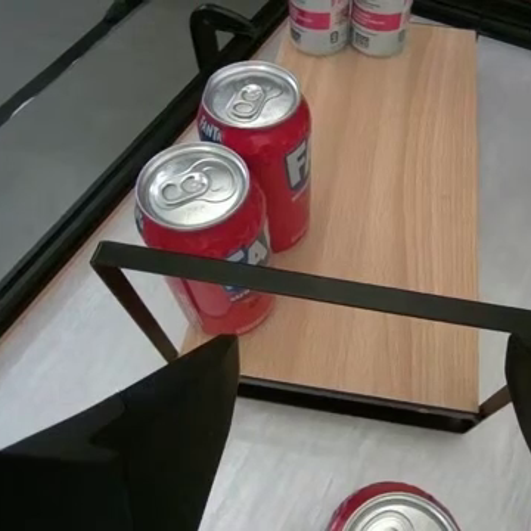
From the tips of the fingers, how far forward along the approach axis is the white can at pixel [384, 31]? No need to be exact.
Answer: About 40cm.
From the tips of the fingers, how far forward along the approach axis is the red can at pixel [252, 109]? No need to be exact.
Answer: About 17cm.
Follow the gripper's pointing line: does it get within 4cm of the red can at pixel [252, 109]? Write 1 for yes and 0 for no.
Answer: 0
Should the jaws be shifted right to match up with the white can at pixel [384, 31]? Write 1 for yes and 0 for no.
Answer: 1
